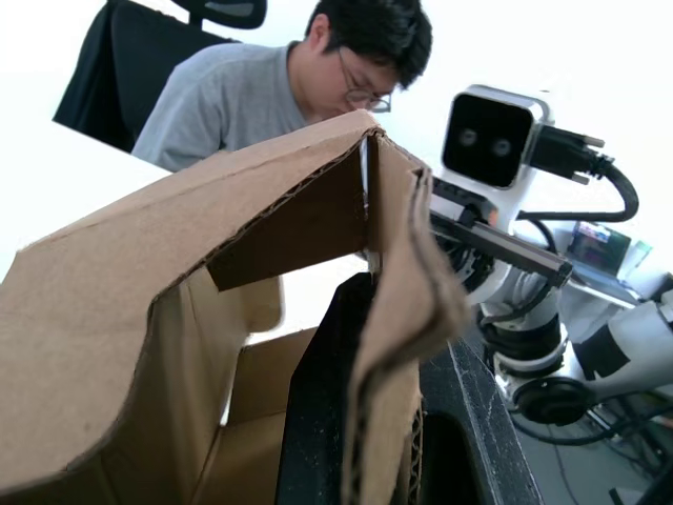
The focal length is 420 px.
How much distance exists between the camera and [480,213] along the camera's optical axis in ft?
0.67

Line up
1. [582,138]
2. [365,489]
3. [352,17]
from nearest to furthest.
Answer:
1. [365,489]
2. [582,138]
3. [352,17]

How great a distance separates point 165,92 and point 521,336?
789 millimetres

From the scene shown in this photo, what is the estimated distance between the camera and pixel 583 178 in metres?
0.19

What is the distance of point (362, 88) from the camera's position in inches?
31.22

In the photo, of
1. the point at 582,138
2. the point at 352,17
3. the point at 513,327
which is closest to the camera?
the point at 582,138

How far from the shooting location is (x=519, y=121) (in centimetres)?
18.6

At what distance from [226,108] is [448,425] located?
0.84m

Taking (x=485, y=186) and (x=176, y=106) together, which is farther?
(x=176, y=106)

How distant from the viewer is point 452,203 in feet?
0.68

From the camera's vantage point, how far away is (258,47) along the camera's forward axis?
32.10 inches

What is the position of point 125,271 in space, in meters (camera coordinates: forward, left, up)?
(0.058, 0.030, -0.003)

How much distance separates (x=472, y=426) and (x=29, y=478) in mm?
70

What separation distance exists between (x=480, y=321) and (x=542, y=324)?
46mm

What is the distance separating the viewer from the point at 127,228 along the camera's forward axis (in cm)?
6.2

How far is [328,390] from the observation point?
2.56 inches

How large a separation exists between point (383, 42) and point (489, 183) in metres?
0.64

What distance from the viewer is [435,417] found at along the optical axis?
2.51 inches

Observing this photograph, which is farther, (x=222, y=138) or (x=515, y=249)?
(x=222, y=138)

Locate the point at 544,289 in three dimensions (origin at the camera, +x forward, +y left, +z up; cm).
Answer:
(29.6, -14.9, -2.9)

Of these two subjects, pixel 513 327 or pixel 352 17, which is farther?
pixel 352 17

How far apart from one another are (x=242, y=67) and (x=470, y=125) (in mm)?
714

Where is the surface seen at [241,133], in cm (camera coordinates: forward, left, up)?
(82.6, 19.0, 23.2)
